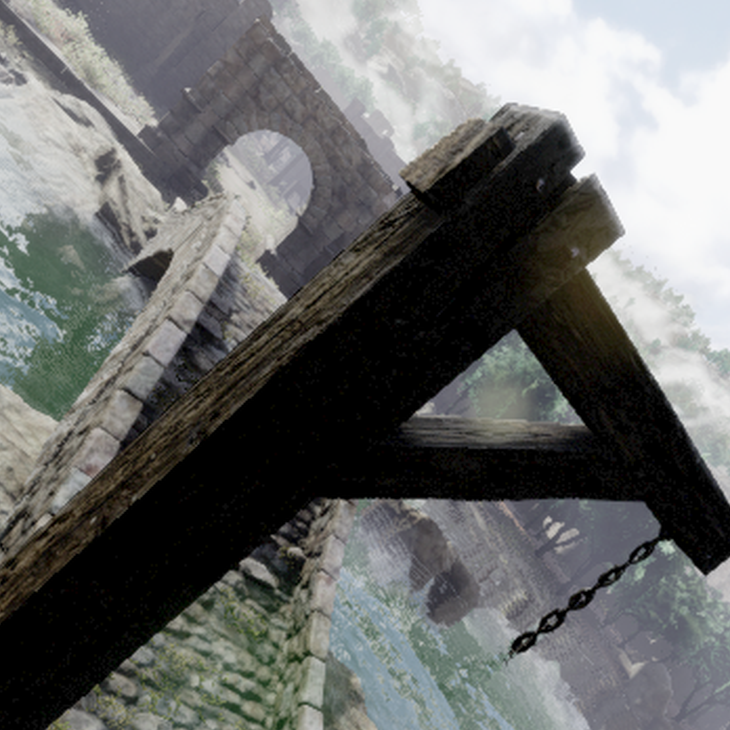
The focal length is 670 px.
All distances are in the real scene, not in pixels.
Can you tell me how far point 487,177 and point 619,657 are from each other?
2074 inches

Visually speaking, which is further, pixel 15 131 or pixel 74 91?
pixel 74 91

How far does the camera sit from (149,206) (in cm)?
2156

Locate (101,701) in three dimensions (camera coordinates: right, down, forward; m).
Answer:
(-2.71, 3.51, 6.86)

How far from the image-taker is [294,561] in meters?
10.3

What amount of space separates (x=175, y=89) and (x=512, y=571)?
2962cm

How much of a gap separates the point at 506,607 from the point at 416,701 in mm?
16176

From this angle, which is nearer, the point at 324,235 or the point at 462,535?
the point at 324,235

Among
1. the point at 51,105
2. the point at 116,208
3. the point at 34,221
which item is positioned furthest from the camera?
the point at 51,105

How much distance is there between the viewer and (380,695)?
1511cm

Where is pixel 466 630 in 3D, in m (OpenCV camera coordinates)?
(3.87, 10.06, 23.92)

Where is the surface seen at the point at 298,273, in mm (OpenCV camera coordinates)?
(-2455, -3427, 28278)

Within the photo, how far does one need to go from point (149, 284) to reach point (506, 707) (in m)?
19.0

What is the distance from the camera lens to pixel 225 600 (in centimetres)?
905

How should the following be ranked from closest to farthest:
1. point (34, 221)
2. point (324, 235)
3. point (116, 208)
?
point (34, 221) → point (116, 208) → point (324, 235)

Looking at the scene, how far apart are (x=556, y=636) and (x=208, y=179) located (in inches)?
1154

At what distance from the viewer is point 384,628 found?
18.6 meters

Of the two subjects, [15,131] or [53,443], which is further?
[15,131]

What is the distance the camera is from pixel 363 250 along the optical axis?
1.53 meters

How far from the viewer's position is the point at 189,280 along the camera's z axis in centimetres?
1082

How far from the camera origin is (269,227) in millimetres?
38053

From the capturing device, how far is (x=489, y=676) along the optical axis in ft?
79.2

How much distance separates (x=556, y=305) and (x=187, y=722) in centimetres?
774
